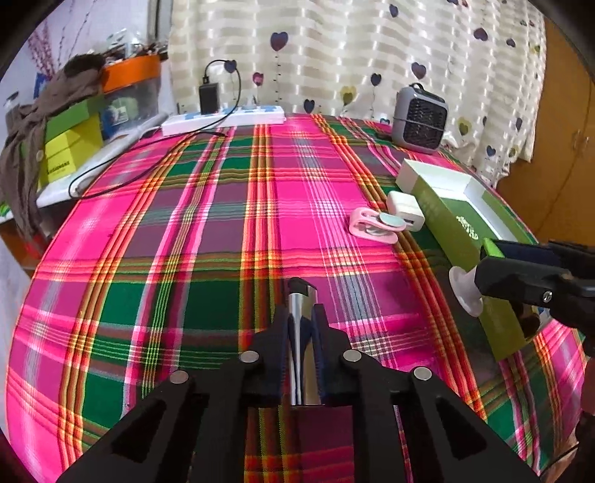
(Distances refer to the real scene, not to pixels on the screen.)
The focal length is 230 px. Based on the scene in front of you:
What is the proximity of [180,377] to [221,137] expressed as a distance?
0.381 metres

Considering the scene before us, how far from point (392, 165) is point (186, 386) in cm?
36.5

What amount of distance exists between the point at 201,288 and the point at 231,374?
9.4 cm

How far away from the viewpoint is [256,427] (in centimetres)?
9.3

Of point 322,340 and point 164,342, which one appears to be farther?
point 164,342

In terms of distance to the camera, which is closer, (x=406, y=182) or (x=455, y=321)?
(x=455, y=321)

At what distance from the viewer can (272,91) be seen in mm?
548

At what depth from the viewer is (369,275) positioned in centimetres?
16.8

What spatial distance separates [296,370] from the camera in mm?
90

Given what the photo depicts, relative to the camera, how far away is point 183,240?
0.581ft

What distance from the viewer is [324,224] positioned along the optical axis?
204 mm

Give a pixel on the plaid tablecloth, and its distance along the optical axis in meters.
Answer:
[208,230], 0.187 meters

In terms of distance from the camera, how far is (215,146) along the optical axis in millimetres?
312

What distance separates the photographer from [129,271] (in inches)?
5.89

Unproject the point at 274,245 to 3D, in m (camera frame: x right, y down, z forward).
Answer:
(-0.018, -0.006, 0.181)

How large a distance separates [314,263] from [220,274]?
6.9 centimetres

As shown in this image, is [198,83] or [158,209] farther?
[198,83]

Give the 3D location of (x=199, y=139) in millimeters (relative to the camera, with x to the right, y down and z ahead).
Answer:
(-169, -198, 339)
